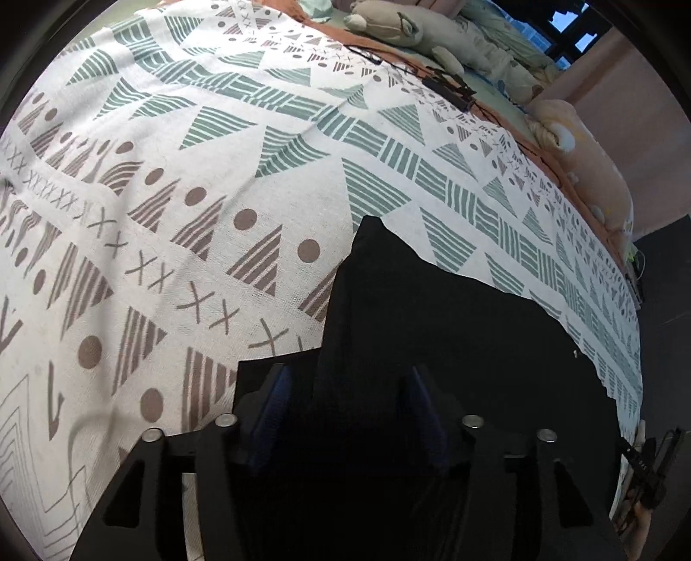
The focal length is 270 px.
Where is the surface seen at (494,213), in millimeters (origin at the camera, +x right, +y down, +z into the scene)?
(175, -103, 271)

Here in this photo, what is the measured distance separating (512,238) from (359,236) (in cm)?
21.8

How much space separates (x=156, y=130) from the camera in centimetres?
14.7

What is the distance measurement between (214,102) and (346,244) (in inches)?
8.11

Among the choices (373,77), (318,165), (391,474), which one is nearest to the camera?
(391,474)

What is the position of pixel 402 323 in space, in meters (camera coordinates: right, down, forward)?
(0.030, 0.013, 0.143)

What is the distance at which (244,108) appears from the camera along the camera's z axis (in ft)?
0.628

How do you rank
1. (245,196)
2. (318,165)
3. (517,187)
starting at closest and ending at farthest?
(245,196) → (318,165) → (517,187)

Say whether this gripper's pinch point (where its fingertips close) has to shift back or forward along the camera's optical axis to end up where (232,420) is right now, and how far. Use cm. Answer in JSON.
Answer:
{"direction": "back", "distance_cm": 6.1}

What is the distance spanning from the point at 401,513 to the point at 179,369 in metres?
0.130

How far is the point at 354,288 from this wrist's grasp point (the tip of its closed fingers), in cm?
4.4

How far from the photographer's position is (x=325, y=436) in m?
0.105

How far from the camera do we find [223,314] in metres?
0.125

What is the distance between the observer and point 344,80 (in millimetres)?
261

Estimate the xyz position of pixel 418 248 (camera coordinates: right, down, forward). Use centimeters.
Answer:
(5.5, -4.0, 19.8)

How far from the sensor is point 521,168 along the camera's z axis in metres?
0.376

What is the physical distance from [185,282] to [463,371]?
16.8 cm

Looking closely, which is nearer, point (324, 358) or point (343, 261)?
point (324, 358)

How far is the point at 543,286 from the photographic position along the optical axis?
0.262 metres

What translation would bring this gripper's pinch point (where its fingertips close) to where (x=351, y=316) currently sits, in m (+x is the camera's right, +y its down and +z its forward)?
(0.002, -0.026, 0.004)

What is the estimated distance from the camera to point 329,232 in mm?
168

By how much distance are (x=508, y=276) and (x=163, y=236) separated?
29.8 cm

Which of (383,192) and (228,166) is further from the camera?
(383,192)

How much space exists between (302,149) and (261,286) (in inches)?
5.04

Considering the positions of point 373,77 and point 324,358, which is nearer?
point 324,358

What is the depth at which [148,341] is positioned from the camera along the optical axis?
105 millimetres

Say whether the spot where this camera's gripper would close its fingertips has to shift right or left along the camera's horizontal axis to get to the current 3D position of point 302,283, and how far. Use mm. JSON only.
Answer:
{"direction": "left", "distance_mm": 25}
